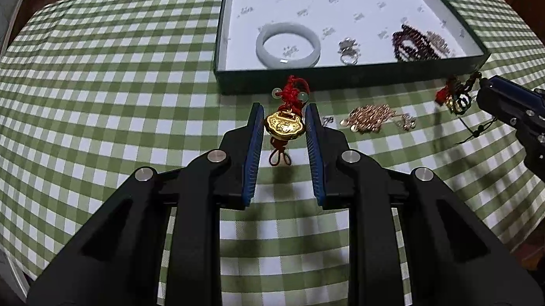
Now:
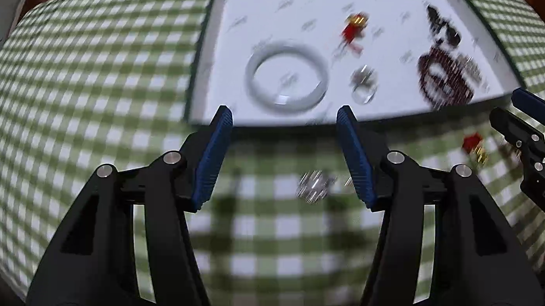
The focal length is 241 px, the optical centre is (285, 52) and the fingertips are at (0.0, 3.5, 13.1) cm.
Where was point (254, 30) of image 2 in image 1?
[259, 16]
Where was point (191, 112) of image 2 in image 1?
[217, 70]
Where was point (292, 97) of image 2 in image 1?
[293, 60]
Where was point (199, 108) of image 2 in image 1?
[222, 69]
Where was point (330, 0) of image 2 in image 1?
out of view
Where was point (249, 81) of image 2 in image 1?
[259, 50]
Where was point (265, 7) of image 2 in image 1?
out of view
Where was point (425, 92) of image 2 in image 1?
[399, 58]
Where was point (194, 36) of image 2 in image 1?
[208, 22]
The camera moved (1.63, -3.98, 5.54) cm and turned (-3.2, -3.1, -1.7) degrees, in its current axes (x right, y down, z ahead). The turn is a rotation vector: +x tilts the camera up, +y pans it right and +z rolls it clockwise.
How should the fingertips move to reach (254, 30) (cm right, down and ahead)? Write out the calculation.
Match in image 1: (259, 16)
Lens distortion: small
With the camera's turn undone = (259, 16) rotated by (3.2, 3.1, 1.7) degrees = (273, 2)
Shift in y = 2 - 30 = -28 px
Pixels from centre = 2 - 52 = -50 px
Depth = (focal length × move down - pixels from centre × move ahead) / shift = (241 × (-3.98) - (-50) × 5.54) / (-28) = (-959.18 - (-277)) / (-28) = -682.18 / (-28) = 24.4 cm
Right of the camera = (x - centre x) × depth / focal length = (254 - 285) × 24.4 / 241 = -3.1 cm
Down from the camera = (y - centre y) × depth / focal length = (30 - 52) × 24.4 / 241 = -2.2 cm
From the fingertips = (right, down, depth) - fingertips = (-3.1, -2.2, 24.4) - (0.0, 3.5, 13.1) = (-3.1, -5.7, 11.3) cm
If I closed now, would that point be between the fingertips? no
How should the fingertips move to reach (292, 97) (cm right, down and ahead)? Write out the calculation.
Match in image 1: (293, 60)
Lens distortion: small
With the camera's turn undone = (293, 60) rotated by (3.2, 3.1, 1.7) degrees = (306, 47)
Shift in y = 47 - 97 = -50 px
Pixels from centre = 47 - 52 = -5 px
Depth = (focal length × move down - pixels from centre × move ahead) / shift = (241 × (-3.98) - (-5) × 5.54) / (-50) = (-959.18 - (-27.7)) / (-50) = -931.48 / (-50) = 18.6 cm
Right of the camera = (x - centre x) × depth / focal length = (292 - 285) × 18.6 / 241 = 0.5 cm
Down from the camera = (y - centre y) × depth / focal length = (97 - 52) × 18.6 / 241 = 3.5 cm
From the fingertips = (right, down, depth) - fingertips = (0.5, 3.5, 18.6) - (0.0, 3.5, 13.1) = (0.5, 0.0, 5.5) cm
If I closed now, would that point be between the fingertips? no
